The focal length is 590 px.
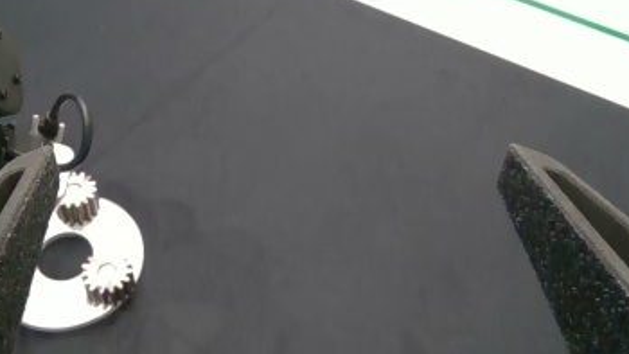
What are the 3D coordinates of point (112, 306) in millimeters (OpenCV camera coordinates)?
(-170, 109, 469)

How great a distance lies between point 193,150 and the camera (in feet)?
1.97

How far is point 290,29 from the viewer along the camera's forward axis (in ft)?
2.47

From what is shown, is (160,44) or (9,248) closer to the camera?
(9,248)

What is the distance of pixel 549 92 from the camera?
0.73 meters

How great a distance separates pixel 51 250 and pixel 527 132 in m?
0.52

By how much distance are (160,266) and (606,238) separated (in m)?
0.45

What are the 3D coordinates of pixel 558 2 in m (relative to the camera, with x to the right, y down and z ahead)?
(0.337, -0.245, 0.886)

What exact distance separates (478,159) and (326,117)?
166mm

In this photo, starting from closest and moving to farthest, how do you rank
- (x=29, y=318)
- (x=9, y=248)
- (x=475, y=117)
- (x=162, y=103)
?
(x=9, y=248) < (x=29, y=318) < (x=162, y=103) < (x=475, y=117)

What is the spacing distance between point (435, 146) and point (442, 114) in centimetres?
5.4

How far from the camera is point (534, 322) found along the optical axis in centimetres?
53.3

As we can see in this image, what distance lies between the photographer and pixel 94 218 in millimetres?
523

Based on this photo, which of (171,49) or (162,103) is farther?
(171,49)

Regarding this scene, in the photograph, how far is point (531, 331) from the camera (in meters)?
0.53

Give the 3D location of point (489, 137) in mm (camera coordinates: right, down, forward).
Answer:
(186, -43, 671)

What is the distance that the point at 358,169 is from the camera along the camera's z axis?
615mm

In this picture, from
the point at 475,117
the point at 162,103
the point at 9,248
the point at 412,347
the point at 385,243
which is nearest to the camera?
the point at 9,248

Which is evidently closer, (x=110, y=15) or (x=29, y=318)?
(x=29, y=318)

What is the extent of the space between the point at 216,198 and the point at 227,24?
28.2 cm

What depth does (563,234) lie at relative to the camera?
0.355ft

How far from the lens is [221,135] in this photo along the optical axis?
61.9cm

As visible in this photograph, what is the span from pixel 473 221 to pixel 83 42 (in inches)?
19.31
